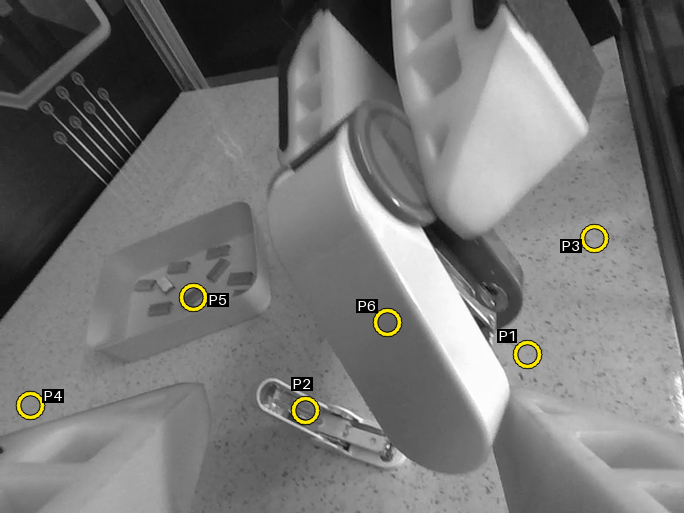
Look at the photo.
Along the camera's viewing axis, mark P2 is 292 millimeters out.
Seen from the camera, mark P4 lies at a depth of 420 millimeters.
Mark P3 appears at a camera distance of 342 millimeters.
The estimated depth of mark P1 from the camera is 302 millimeters.
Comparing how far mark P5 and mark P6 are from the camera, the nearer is mark P6.
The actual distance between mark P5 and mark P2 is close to 204 millimeters.
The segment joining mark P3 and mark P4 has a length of 558 millimeters.
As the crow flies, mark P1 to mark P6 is 270 millimeters.
